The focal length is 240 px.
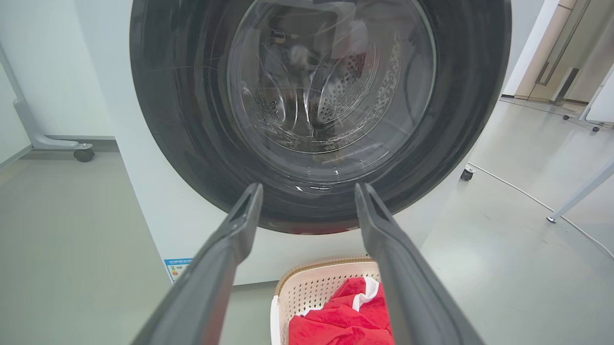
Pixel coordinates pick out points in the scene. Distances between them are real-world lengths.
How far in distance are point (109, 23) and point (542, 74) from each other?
14.635 ft

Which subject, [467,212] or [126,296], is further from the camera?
[467,212]

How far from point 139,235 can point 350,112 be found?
0.667 m

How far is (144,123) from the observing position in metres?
0.313

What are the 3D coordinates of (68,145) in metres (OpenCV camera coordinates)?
(-0.988, -0.161, 0.918)

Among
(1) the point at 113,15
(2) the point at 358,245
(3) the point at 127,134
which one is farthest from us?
(2) the point at 358,245

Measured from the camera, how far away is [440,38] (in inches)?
12.18

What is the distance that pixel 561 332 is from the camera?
59.3cm

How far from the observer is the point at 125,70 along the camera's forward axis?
0.272m

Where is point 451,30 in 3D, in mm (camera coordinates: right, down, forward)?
(190, -204, 300)

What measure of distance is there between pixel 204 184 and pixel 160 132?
0.095 meters

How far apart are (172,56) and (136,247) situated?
1.890ft

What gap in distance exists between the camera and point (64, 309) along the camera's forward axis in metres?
0.465

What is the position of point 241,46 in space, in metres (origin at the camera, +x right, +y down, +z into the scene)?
(-0.082, -0.170, 0.285)

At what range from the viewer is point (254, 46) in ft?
0.970

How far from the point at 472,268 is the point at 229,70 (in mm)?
891

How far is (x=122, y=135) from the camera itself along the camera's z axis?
320mm

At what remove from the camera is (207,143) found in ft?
1.090

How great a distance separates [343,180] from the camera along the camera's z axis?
1.406 feet

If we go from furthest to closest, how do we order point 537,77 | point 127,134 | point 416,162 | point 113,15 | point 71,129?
point 537,77, point 71,129, point 416,162, point 127,134, point 113,15

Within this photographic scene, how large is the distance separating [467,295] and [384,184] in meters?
0.507

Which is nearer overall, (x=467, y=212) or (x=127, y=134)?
(x=127, y=134)

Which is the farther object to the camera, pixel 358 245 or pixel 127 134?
pixel 358 245
